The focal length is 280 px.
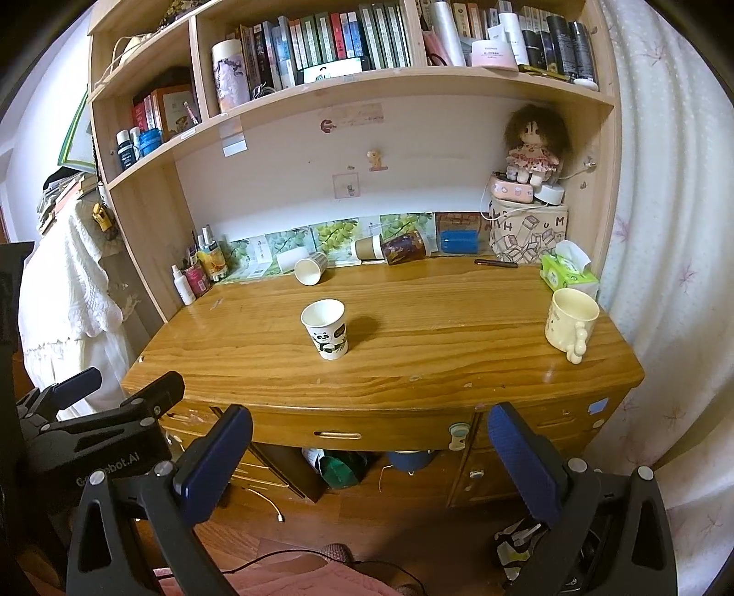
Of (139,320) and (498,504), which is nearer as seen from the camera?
(139,320)

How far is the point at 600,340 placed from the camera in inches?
16.53

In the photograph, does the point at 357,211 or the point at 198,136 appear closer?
the point at 198,136

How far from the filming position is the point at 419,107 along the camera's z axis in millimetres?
564

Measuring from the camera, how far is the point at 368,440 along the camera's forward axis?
48.4 cm

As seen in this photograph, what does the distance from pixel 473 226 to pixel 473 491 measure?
79.0 cm

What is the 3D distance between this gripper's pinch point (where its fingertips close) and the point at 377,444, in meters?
0.406

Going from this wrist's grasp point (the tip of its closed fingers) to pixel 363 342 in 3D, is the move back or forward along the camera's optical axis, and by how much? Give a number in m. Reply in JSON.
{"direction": "forward", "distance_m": 0.392}

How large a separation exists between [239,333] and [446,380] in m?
0.458

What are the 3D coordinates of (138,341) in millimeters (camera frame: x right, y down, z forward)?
(-730, 58, 664)

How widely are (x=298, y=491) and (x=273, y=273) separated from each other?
2.377 feet

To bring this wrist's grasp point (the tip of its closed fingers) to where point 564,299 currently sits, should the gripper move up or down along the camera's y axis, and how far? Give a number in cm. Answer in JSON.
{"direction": "up", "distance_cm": 8.0}

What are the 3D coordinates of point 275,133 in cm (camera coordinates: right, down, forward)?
(-26.8, -53.2, 62.8)

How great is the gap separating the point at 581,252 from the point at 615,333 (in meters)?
0.186

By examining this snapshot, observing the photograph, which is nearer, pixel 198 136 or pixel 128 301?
pixel 198 136

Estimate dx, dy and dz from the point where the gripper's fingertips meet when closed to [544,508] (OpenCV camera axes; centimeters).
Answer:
(5.2, 2.1, -6.8)

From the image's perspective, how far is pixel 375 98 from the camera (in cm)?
55.8

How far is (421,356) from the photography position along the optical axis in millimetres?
472

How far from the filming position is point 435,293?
61.3 centimetres

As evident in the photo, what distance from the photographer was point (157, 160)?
0.479 m

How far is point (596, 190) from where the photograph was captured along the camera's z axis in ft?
1.385

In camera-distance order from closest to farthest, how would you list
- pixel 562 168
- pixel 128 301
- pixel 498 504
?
pixel 562 168 < pixel 128 301 < pixel 498 504

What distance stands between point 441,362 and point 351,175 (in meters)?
0.561

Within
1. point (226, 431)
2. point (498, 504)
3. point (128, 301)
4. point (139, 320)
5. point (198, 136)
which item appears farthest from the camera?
point (498, 504)

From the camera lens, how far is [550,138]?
46.7 cm

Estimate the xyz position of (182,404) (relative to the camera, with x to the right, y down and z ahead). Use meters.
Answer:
(-0.401, 0.172, 0.486)

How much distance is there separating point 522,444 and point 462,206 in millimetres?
772
